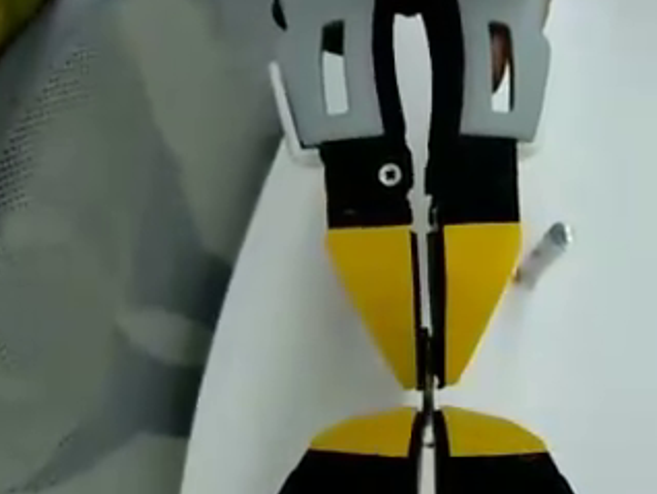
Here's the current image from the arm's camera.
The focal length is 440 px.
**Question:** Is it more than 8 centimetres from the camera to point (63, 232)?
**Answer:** Yep.

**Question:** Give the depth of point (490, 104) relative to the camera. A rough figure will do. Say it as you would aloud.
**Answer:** Ten centimetres.

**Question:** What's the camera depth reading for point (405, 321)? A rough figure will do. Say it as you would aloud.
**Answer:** Eleven centimetres.

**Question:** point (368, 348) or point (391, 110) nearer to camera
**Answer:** Point (391, 110).

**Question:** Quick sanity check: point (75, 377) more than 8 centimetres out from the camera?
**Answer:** Yep.

